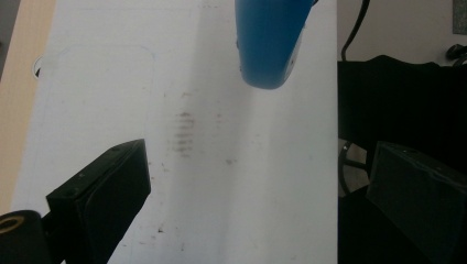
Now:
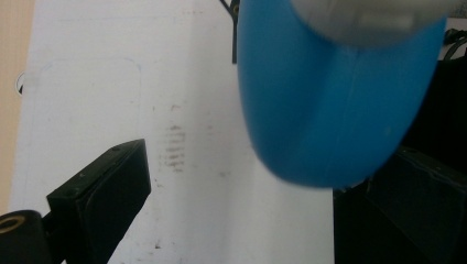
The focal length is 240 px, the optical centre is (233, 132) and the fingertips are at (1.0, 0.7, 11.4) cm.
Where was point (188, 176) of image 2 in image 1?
[195, 162]
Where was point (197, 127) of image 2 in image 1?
[206, 114]
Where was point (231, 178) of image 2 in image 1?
[238, 166]
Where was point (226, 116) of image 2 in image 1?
[234, 105]
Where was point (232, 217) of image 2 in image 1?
[236, 204]
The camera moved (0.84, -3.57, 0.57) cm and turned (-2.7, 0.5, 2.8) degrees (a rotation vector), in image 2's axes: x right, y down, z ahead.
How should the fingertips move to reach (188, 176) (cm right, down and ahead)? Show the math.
Match in image 1: (195, 162)
Lens distortion: small
Corrected for the turn = (195, 162) rotated by (2.7, -0.5, -2.8) degrees = (194, 152)
Parallax in y = 152 - 176 = -24 px
Pixels from centre = 152 - 132 = 20 px
Depth = (focal length · move down - pixels from centre · move ahead) / parallax = (240 · (-3.57) - 20 · 0.57) / (-24) = (-856.8 - 11.4) / (-24) = -868.2 / (-24) = 36.2 cm
Right of the camera = (x - centre x) · depth / focal length = (188 - 233) · 36.2 / 240 = -6.8 cm
Down from the camera = (y - centre y) · depth / focal length = (176 - 132) · 36.2 / 240 = 6.6 cm
From the fingertips = (right, down, depth) - fingertips = (-6.8, 6.6, 36.2) - (1.0, 0.7, 11.4) = (-7.8, 5.9, 24.8) cm
Is that point where the fingertips would close? no
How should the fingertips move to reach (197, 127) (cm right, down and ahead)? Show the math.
Match in image 1: (206, 114)
Lens distortion: small
Corrected for the turn = (206, 114) rotated by (2.7, -0.5, -2.8) degrees = (203, 104)
Parallax in y = 104 - 127 = -23 px
Pixels from centre = 104 - 132 = -28 px
Depth = (focal length · move down - pixels from centre · move ahead) / parallax = (240 · (-3.57) - (-28) · 0.57) / (-23) = (-856.8 - (-15.96)) / (-23) = -840.84 / (-23) = 36.6 cm
Right of the camera = (x - centre x) · depth / focal length = (197 - 233) · 36.6 / 240 = -5.5 cm
Down from the camera = (y - centre y) · depth / focal length = (127 - 132) · 36.6 / 240 = -0.8 cm
From the fingertips = (right, down, depth) - fingertips = (-5.5, -0.8, 36.6) - (1.0, 0.7, 11.4) = (-6.5, -1.5, 25.2) cm
Is that point where the fingertips would close? no
